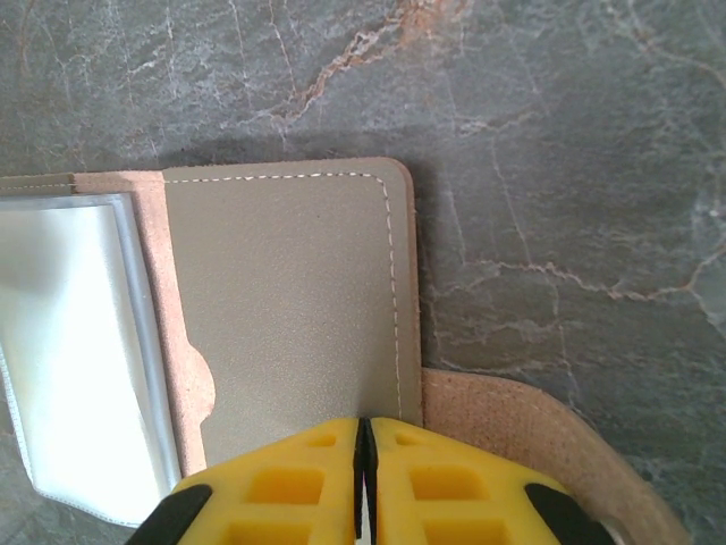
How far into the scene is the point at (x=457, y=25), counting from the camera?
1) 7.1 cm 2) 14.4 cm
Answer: 1)
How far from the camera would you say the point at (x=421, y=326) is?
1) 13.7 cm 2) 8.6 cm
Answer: 2)
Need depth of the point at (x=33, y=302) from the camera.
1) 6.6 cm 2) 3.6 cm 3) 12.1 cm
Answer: 3)
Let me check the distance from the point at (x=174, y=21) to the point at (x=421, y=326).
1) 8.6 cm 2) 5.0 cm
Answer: 1)
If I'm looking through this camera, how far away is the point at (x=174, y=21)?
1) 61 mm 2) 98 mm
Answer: 2)
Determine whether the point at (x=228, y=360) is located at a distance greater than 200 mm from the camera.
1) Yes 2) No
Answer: 2)
